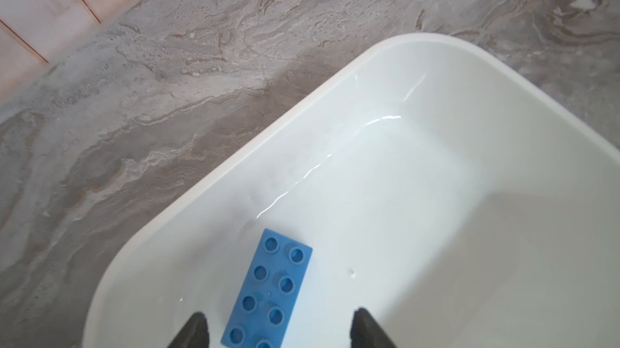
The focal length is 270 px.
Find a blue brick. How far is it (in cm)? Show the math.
Position in the image: (255, 332)
Edge pixels: (241, 288), (293, 308)
Size in the image = sqrt((293 - 241)^2 + (308 - 288)^2) = 56 px
Actual size ≈ 3.1 cm
Depth = focal length * actual size / size in the image = 270 * 3.1 / 56 = 14.9 cm
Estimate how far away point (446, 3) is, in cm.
24.8
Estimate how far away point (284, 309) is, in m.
0.150
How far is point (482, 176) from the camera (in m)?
0.187
